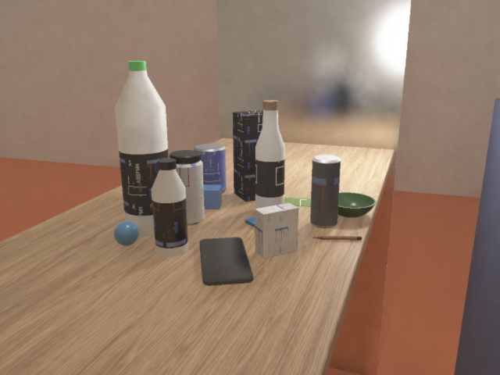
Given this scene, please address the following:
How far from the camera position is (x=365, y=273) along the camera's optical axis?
5.585ft

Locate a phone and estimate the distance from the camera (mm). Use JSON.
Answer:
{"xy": [224, 262], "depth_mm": 741}

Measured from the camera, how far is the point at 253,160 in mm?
1024

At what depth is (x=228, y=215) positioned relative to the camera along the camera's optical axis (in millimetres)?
965

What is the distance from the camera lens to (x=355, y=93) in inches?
60.46

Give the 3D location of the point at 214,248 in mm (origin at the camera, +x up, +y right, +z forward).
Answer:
(-104, -60, 789)

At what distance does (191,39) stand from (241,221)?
366.1 cm

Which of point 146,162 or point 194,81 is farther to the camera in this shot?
point 194,81

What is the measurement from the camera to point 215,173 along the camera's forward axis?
107.2cm

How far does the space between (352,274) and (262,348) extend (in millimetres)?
231

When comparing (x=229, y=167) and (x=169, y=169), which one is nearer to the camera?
(x=169, y=169)

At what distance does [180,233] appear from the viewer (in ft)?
2.54

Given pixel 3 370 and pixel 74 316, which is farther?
pixel 74 316

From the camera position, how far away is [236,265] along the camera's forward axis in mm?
730

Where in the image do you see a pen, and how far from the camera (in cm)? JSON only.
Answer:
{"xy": [339, 237], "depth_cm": 83.8}

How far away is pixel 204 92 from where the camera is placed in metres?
4.38

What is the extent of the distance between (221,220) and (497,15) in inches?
136.24

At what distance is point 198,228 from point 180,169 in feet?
0.39

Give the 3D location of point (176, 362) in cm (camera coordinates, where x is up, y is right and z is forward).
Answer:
(-19.6, -8.2, 52.0)
